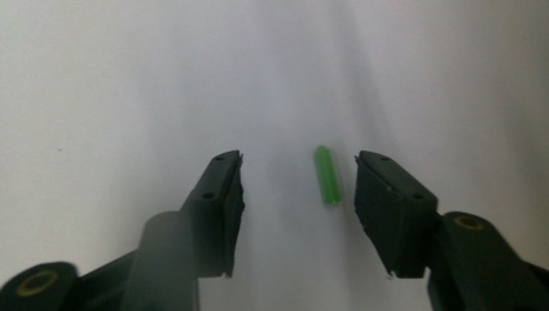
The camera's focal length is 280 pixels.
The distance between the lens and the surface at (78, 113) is 5.4 inches.
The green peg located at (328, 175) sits 4.8 inches from the camera.
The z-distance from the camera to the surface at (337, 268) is 4.7 inches.
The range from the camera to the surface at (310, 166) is 4.9 inches.
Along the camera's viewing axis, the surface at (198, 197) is 2.8 inches out.
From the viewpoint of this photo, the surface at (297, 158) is 4.9 inches away.
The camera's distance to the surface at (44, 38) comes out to 5.6 inches.
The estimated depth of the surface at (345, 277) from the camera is 4.7 inches.
